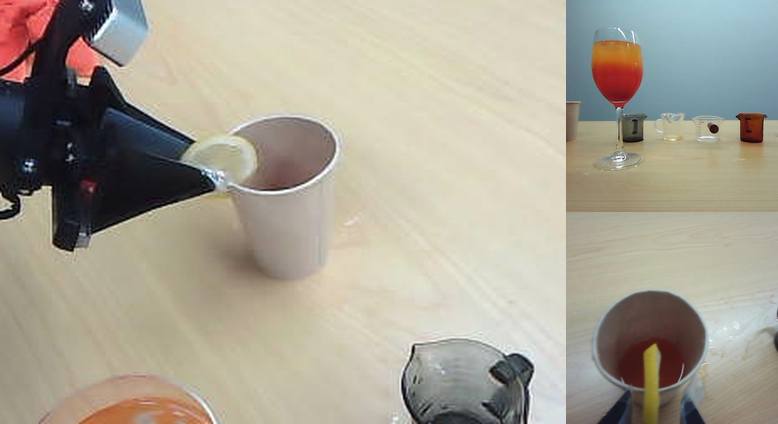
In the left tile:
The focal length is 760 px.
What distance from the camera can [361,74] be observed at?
0.672 m

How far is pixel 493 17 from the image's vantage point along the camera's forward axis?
712 mm

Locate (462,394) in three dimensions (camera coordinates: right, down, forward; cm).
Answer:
(9.5, 9.7, 42.4)

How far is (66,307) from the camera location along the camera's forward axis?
0.520 m

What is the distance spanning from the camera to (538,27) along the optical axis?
69.4cm

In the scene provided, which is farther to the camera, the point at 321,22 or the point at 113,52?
the point at 321,22

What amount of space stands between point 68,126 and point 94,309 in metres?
0.171

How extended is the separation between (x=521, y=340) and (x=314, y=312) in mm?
124

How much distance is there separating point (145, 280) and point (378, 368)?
0.171 metres

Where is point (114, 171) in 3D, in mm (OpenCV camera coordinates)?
(-88, -21, 395)

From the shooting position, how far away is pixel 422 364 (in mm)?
399

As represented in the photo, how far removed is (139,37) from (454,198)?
0.283 meters

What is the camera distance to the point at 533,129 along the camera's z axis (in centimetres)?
59.9

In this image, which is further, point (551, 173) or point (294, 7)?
point (294, 7)

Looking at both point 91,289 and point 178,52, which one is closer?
point 91,289

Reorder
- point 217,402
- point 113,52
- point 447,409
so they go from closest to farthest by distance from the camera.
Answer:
1. point 113,52
2. point 447,409
3. point 217,402

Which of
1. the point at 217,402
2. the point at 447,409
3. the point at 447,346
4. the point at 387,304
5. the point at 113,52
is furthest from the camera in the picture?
the point at 387,304

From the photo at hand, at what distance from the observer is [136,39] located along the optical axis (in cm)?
35.9

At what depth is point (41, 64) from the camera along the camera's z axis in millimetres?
379

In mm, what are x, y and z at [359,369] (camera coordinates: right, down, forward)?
(45, 93, 465)

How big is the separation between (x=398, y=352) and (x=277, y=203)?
116 mm

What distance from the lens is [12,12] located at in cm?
73.0
